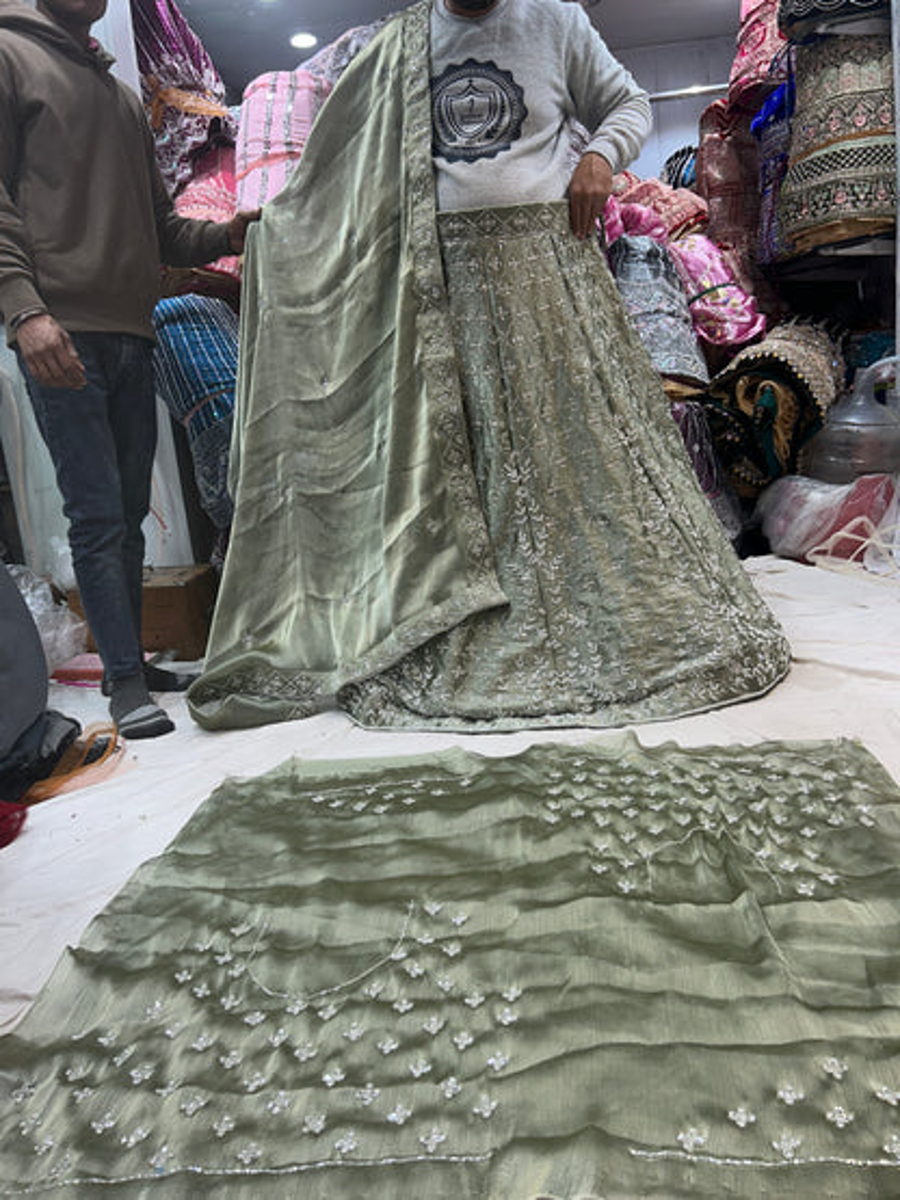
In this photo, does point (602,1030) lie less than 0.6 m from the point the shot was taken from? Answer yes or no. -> no
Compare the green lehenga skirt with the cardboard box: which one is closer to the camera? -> Between the green lehenga skirt and the cardboard box, the lens is nearest to the green lehenga skirt.
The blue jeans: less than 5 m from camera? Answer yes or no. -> yes
